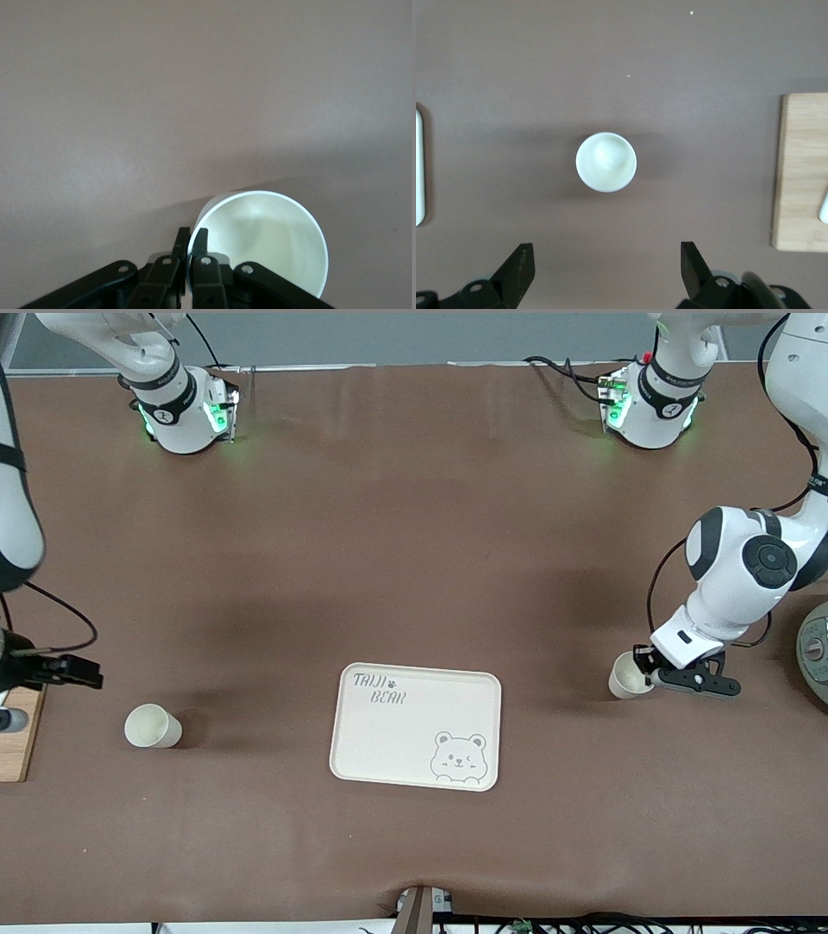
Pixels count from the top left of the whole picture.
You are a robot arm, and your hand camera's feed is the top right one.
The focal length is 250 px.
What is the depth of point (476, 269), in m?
0.442
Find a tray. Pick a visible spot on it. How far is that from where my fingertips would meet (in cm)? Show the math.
Where the fingertips would meet: at (607, 246), depth ≈ 16.4 cm
Tray: at (418, 167), depth ≈ 41.8 cm
Forward = object depth − fingertip depth = 41.8 − 16.4 = 25.4 cm
Right of the fingertips ≈ -33.6 cm
Down from the fingertips ≈ -4.0 cm
Straight-line distance = √(forward² + right² + down²) = √(25.4² + (-33.6)² + (-4.0)²) = 42.3 cm
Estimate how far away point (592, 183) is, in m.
0.323
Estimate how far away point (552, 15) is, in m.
0.376
